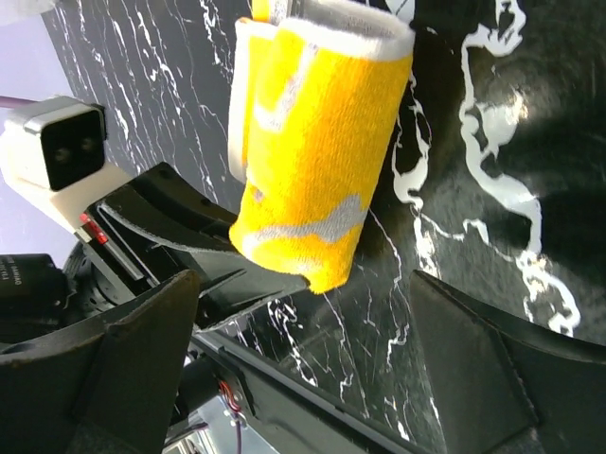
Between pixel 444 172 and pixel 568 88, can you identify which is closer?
pixel 568 88

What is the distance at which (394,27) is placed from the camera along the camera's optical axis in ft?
0.425

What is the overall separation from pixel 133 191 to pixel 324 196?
0.123 meters

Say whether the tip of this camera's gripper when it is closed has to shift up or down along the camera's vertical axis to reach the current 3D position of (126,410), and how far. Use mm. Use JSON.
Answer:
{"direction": "down", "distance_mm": 24}

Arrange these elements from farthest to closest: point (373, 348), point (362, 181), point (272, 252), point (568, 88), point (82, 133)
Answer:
point (373, 348) → point (82, 133) → point (272, 252) → point (362, 181) → point (568, 88)

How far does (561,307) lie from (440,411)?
68mm

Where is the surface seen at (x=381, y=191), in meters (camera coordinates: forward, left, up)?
(0.189, -0.038, 0.020)

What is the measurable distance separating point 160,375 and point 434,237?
0.129 meters

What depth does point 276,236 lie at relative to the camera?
16.9cm

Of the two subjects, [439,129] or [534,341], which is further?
[439,129]

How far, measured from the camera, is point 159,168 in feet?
0.769

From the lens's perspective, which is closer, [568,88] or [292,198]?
[568,88]

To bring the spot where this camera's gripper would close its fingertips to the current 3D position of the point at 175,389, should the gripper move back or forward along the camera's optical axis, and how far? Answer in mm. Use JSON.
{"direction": "back", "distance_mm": 28}

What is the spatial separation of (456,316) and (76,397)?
3.54 inches

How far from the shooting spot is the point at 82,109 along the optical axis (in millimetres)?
206

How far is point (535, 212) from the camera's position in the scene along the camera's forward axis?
0.444 feet

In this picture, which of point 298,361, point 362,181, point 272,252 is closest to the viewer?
point 362,181

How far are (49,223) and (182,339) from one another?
70.0 centimetres

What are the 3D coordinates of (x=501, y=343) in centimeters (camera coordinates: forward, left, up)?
(7.8, -4.2, -2.4)

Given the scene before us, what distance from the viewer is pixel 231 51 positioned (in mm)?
243

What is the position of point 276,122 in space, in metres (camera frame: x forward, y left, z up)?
(0.137, 0.011, 0.040)

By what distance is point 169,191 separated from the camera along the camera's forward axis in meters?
0.226

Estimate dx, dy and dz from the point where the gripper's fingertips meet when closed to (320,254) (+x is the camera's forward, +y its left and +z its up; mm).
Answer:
(25, -8, 8)

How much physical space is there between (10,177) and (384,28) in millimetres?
211

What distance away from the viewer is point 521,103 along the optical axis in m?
0.126

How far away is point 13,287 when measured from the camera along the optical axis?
0.730 ft

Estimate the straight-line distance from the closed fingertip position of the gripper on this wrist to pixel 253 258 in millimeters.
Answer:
44
